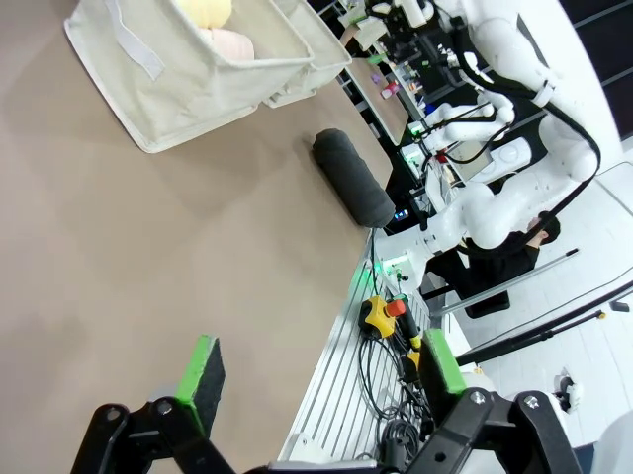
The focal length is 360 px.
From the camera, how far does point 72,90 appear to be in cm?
28.1

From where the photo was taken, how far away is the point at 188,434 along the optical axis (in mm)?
86

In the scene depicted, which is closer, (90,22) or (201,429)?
(201,429)

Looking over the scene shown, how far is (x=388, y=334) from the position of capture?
2.731 ft

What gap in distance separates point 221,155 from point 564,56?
176.12 inches

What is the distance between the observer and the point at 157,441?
8.9 centimetres

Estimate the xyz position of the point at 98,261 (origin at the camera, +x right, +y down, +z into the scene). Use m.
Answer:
(-0.176, 0.015, 0.253)

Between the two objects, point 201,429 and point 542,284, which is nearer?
point 201,429

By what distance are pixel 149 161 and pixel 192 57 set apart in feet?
0.393

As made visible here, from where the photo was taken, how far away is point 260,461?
0.290 m

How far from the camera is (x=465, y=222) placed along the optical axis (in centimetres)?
95.3

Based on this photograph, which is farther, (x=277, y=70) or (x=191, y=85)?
(x=277, y=70)

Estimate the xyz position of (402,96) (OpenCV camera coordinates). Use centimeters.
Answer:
(73.6, -125.3, 283.6)

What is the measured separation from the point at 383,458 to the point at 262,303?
50.6 cm

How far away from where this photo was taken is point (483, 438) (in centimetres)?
9.2

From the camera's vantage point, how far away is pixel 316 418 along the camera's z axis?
22.81 inches

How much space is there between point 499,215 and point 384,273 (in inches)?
14.58
